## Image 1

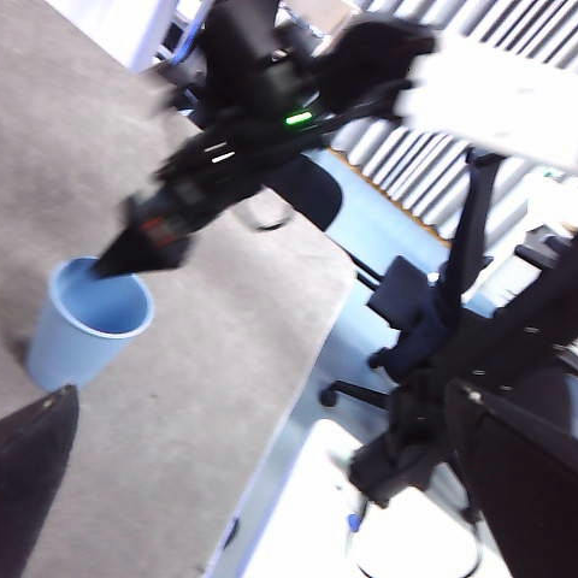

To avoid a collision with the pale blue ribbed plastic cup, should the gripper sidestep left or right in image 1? Right.
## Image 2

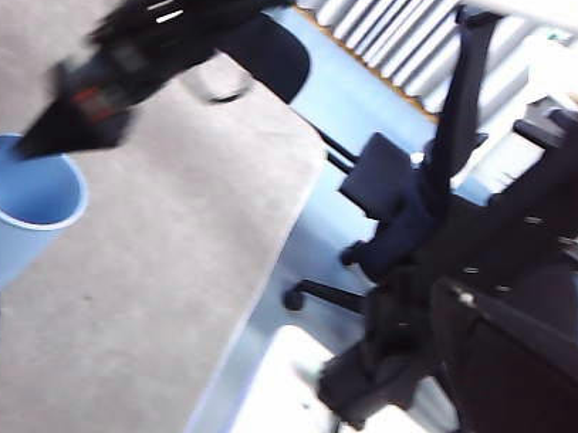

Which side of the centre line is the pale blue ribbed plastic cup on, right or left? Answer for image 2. Left.
